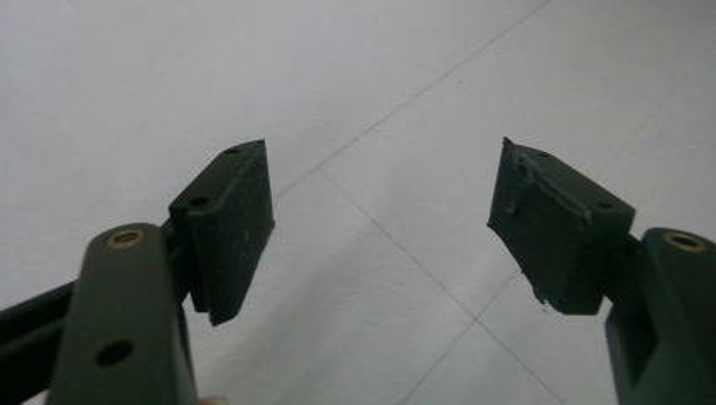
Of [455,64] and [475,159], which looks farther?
[455,64]

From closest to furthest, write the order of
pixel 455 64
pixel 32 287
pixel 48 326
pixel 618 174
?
pixel 48 326, pixel 32 287, pixel 618 174, pixel 455 64

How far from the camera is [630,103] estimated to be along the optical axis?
0.639 feet

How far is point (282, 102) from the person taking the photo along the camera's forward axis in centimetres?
18.7

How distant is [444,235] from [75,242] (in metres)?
0.151

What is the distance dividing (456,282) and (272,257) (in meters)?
0.074

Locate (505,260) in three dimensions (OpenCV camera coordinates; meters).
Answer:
(0.061, 0.024, 0.151)

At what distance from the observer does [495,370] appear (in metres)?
0.131

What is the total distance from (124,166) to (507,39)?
216mm

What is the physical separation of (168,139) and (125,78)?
5.0 centimetres

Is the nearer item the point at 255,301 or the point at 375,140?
the point at 255,301

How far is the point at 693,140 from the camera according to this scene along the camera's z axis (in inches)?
7.26

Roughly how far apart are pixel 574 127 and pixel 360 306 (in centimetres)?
14.3

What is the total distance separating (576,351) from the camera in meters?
0.135

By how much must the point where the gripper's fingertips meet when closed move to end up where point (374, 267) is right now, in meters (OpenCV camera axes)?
(0.002, 0.031, 0.040)

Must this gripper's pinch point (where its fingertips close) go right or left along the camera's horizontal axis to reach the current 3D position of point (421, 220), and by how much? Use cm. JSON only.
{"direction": "right", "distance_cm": 2.3}

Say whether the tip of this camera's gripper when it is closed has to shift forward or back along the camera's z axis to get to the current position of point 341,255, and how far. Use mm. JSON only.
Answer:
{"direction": "forward", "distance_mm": 41}

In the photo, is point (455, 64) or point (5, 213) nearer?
point (5, 213)

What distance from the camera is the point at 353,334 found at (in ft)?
0.441

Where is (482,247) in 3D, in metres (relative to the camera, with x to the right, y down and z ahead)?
(0.052, 0.019, 0.154)

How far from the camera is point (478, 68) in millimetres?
205

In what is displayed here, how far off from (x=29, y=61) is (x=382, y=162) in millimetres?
194

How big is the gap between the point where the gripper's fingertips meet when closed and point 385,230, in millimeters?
51

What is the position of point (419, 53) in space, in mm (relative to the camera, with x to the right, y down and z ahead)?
(35, -85, 208)

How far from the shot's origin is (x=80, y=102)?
18.1cm

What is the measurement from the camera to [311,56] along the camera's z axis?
0.669ft

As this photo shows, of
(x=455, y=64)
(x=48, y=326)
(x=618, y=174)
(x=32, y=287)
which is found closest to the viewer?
(x=48, y=326)
